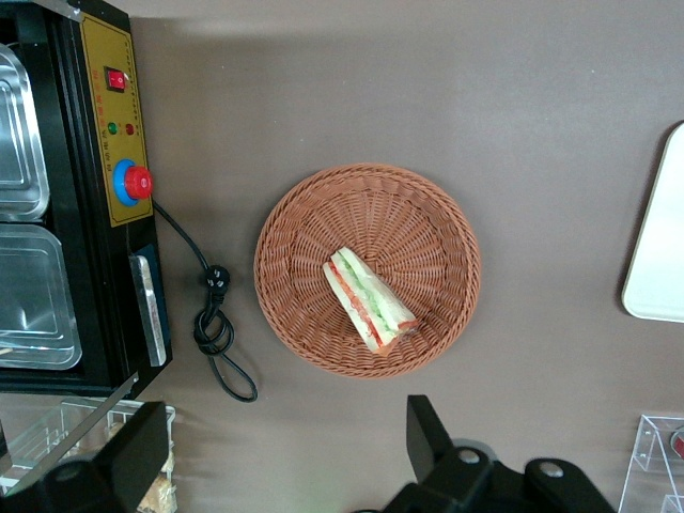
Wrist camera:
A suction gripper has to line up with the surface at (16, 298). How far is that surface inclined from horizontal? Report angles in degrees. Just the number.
1

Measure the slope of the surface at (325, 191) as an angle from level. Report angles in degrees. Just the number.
56

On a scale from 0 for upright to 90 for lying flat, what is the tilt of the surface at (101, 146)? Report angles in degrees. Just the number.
2

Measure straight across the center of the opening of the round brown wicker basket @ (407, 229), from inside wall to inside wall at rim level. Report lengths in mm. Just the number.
272

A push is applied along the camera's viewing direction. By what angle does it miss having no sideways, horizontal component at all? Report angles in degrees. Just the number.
15

